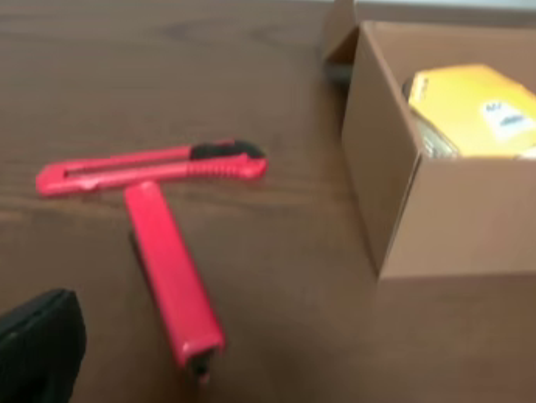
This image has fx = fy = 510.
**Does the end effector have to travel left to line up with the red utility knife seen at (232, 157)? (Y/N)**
Y.

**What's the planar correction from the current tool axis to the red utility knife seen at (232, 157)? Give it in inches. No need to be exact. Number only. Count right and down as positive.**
-2, 4

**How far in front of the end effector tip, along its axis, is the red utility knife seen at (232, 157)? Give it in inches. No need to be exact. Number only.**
10

